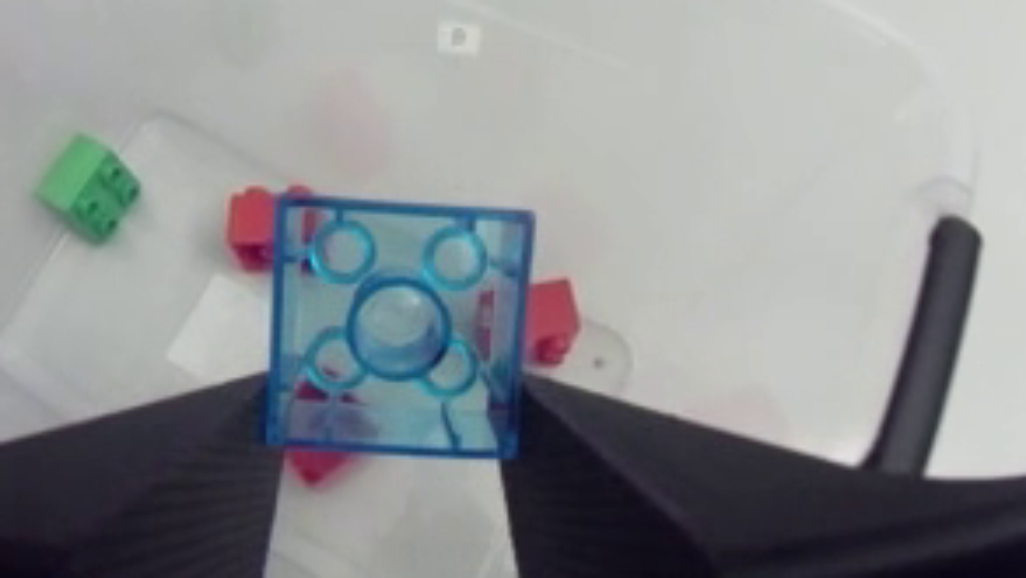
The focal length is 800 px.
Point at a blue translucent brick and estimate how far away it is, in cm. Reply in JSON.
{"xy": [400, 278], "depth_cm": 9.8}
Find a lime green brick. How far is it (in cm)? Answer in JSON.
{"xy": [89, 187], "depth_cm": 29.2}
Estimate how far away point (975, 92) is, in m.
0.330
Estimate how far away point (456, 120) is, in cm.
33.4
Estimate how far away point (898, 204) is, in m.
0.307
